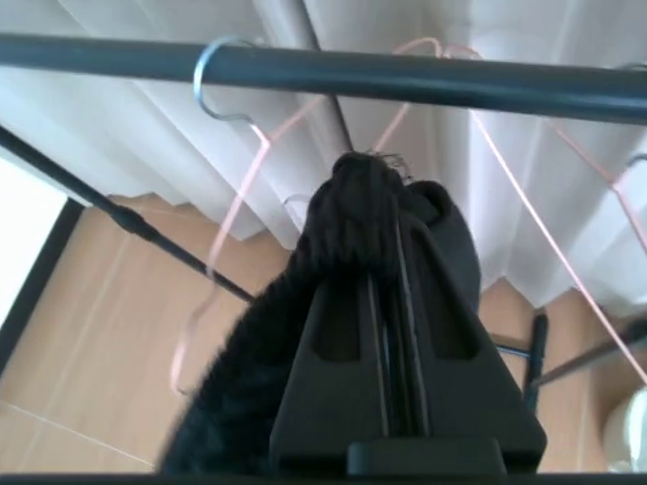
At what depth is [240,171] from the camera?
1.03 m

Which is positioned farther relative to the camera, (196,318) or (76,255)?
(76,255)

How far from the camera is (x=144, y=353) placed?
1.57 m

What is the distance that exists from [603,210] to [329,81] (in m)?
0.65

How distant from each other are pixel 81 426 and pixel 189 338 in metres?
0.46

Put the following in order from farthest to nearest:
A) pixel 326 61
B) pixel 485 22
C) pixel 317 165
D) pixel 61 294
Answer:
pixel 61 294 > pixel 317 165 > pixel 485 22 > pixel 326 61

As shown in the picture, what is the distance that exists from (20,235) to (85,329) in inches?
15.97

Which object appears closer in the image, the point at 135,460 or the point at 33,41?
the point at 33,41

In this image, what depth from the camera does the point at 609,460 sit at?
3.404 feet

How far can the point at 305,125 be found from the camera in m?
0.80

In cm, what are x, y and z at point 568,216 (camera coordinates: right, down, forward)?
(44.0, -4.7, 76.3)

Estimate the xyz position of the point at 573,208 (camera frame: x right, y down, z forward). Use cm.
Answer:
(43.0, -5.9, 72.9)

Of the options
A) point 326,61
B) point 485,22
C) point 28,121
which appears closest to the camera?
point 326,61

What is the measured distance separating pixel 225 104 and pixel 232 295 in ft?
3.07

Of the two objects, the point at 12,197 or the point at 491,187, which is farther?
the point at 12,197

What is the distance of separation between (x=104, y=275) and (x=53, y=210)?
1.008 feet

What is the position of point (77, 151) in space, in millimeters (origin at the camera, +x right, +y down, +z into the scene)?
(-724, -269, 1336)

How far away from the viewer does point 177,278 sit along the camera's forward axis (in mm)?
1655

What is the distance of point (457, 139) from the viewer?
65.1cm

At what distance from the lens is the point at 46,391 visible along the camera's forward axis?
1.61m

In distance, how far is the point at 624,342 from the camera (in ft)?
1.59

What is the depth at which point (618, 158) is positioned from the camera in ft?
1.84

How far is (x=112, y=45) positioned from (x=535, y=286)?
1127mm
